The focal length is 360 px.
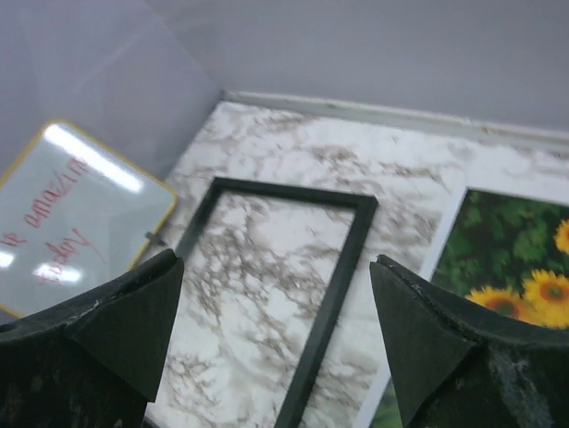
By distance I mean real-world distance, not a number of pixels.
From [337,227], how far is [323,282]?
0.089 m

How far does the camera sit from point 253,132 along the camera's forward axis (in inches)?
30.62

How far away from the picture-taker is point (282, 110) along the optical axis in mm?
768

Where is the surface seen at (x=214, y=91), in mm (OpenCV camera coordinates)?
(-182, -318, 941)

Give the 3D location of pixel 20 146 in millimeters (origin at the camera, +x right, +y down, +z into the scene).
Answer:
(-493, -125, 676)

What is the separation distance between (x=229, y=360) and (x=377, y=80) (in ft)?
1.623

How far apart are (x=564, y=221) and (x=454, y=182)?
0.137 metres

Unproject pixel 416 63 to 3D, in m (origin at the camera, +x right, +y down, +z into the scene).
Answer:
(0.186, -0.211, 0.504)

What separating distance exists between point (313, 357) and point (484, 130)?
15.76 inches

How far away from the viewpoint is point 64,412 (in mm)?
73

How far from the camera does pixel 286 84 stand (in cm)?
75.0

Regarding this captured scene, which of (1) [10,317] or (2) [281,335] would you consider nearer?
(2) [281,335]

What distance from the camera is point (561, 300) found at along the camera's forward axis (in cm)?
37.7

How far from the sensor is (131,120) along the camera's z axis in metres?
0.810

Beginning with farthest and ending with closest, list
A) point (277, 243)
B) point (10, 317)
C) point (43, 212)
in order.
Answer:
point (10, 317), point (43, 212), point (277, 243)

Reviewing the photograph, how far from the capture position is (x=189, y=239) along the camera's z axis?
0.703 metres

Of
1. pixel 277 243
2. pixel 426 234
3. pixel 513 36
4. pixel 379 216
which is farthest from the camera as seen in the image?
pixel 277 243

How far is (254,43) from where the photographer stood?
0.682m

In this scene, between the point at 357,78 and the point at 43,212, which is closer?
the point at 357,78

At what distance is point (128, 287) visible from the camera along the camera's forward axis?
0.107m

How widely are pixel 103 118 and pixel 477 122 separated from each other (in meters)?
0.713

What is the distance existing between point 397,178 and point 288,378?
0.329 meters

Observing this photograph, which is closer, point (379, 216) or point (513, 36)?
point (513, 36)
